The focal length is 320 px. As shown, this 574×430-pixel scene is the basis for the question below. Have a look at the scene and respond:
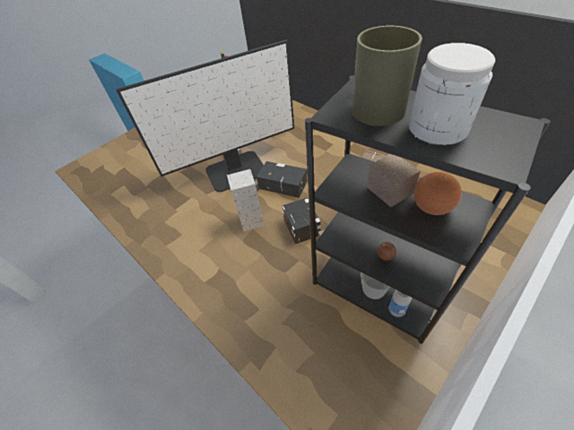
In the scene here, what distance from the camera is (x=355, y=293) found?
35.53 inches

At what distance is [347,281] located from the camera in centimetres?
92.8

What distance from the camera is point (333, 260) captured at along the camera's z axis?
97.8 cm

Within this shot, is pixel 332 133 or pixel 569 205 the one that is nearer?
pixel 332 133

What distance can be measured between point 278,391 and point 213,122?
2.775ft

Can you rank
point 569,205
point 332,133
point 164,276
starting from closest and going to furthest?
point 332,133
point 569,205
point 164,276

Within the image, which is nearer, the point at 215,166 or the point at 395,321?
the point at 395,321

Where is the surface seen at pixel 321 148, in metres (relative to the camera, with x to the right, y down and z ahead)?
(0.145, -0.280, 1.352)

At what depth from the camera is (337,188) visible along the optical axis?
0.67 m

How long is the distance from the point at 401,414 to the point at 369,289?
28.2cm

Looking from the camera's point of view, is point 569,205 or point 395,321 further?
point 395,321

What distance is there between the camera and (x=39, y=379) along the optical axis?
173.2 cm

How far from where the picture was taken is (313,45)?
1.51 m

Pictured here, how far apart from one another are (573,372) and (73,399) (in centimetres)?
247.3

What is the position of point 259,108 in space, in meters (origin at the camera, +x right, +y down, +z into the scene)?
(-0.098, -0.380, 1.151)

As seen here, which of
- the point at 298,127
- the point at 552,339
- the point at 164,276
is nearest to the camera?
the point at 164,276

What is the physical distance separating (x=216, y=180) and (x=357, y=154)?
1.883 feet

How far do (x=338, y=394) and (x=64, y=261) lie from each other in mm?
2228

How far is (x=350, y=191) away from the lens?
2.180 ft

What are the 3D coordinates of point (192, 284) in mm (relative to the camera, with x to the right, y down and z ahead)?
(-289, 212, 983)

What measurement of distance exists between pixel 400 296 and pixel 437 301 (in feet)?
0.37

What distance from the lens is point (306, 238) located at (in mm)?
1044

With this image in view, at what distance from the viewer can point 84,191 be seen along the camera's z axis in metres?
1.30
